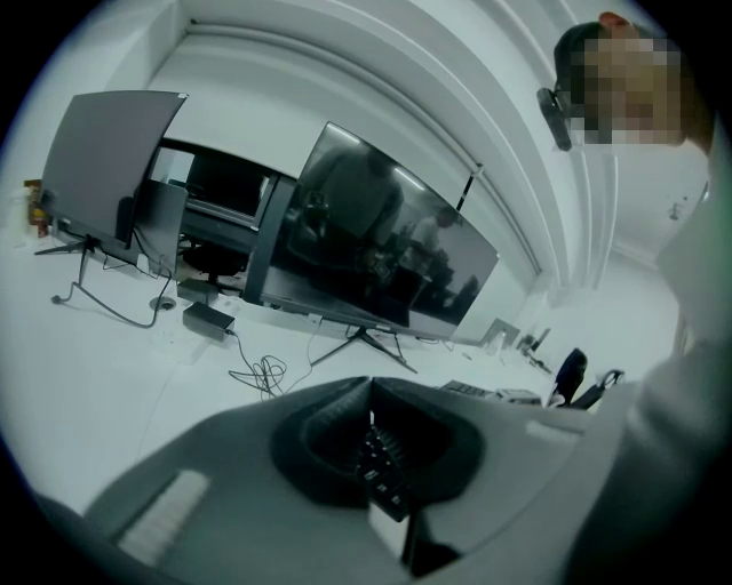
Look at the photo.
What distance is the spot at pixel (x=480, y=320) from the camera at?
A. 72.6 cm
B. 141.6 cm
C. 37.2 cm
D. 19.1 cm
B
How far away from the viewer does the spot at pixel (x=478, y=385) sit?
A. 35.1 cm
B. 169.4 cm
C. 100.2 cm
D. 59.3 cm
D
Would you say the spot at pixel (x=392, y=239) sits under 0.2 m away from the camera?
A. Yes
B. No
B
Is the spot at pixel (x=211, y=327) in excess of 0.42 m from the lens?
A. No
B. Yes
A
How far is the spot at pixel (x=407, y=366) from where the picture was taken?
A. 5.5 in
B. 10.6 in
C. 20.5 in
C
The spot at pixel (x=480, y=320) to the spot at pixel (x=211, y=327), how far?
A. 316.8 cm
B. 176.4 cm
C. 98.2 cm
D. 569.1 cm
B
